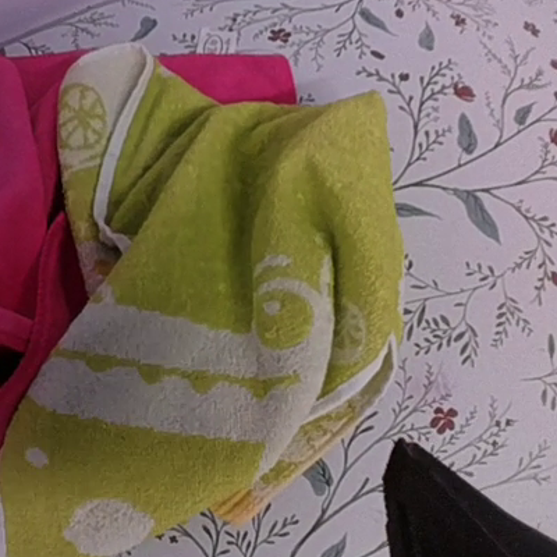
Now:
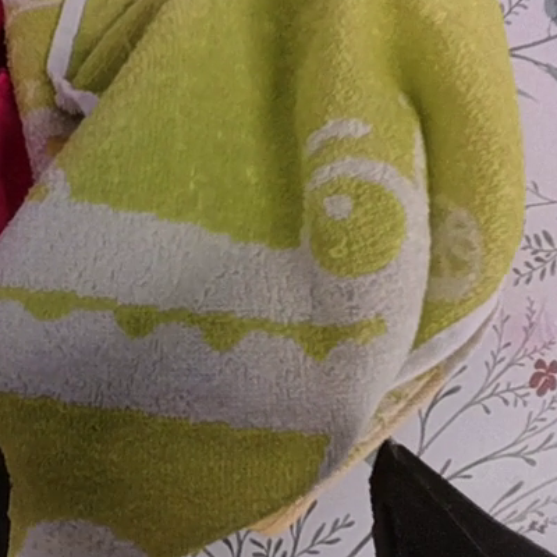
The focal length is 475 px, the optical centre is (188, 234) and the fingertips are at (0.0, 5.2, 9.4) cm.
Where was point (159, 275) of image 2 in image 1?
[164, 347]
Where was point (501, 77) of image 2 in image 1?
[379, 221]
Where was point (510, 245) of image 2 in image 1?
[385, 328]
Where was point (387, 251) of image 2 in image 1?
[301, 333]
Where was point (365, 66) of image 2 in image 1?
[289, 221]
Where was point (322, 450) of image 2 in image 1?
[261, 452]
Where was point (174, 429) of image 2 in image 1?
[172, 439]
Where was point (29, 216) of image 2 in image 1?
[91, 312]
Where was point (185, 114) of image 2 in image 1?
[181, 253]
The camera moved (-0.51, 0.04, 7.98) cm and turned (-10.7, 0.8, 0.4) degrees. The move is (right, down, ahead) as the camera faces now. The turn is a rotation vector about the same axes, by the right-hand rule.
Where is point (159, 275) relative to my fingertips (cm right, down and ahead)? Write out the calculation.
Match in image 1: (164, 347)
Lens distortion: too large to triangulate
Depth ~ 10.8 cm
Right of the camera = (x - centre x) * depth / focal length = (159 - 188) * 10.8 / 475 = -0.7 cm
Down from the camera = (y - centre y) * depth / focal length = (275 - 234) * 10.8 / 475 = 0.9 cm
Offset = (right, down, depth) - fingertips = (-0.7, 0.9, 10.8) - (0.0, 5.2, 9.4) = (-0.7, -4.3, 1.4) cm
Between the fingers? no
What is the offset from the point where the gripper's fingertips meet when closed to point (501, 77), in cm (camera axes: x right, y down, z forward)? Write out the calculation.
Match in image 1: (379, 221)
Lens distortion: too large to triangulate
Depth ~ 9.9 cm
Right of the camera ~ 8.0 cm
Down from the camera ~ -4.0 cm
Offset = (right, down, depth) - fingertips = (8.0, -4.0, 9.9) - (0.0, 5.2, 9.4) = (8.0, -9.2, 0.5) cm
Between the fingers? no
